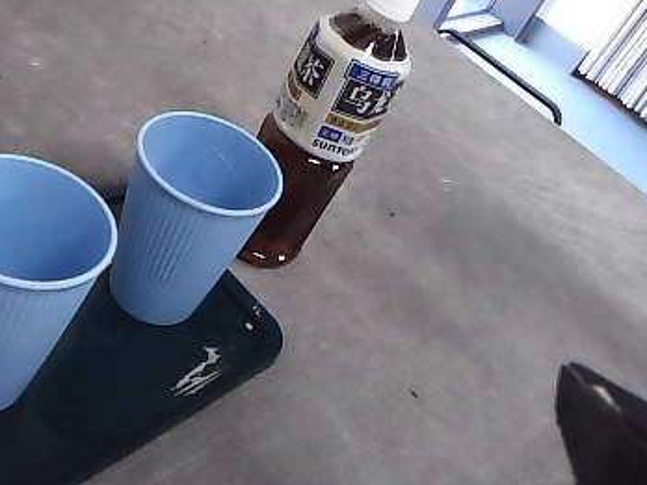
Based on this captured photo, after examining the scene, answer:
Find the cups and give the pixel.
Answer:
(13,274)

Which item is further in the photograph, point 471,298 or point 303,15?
point 303,15

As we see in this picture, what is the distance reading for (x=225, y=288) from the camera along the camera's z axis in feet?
1.805

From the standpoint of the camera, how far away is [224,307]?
539mm

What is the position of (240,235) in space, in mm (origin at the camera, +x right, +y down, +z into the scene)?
(-45, -4, 457)

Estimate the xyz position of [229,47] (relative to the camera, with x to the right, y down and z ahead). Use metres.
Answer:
(-0.090, -0.189, 0.800)

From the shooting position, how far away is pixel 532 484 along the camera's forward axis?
560 millimetres

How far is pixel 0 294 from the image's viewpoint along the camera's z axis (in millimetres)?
339

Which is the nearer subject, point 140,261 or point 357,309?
point 140,261

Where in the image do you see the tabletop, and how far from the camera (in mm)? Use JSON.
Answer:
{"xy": [13, 6], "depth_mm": 686}

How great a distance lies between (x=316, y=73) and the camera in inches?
19.66

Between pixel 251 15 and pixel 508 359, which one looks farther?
pixel 251 15

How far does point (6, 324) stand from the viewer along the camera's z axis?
35.3 centimetres

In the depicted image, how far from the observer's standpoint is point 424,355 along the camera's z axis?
0.603 m

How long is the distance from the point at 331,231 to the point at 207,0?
330 mm

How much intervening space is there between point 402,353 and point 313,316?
68 mm

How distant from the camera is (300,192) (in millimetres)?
551

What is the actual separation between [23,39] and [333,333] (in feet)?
1.130

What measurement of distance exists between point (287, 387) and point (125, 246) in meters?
0.134

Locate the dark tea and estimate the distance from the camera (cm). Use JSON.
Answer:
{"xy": [333, 138], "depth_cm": 51.9}
